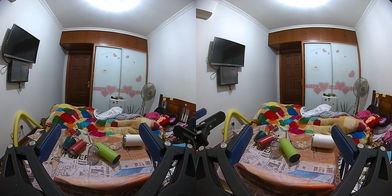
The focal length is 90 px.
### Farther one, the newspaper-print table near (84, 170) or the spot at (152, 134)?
The newspaper-print table near (84, 170)

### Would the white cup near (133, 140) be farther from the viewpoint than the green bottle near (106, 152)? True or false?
True

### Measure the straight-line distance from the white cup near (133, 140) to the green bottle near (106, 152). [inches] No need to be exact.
8 inches

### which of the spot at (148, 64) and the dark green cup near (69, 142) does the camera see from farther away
The spot at (148, 64)

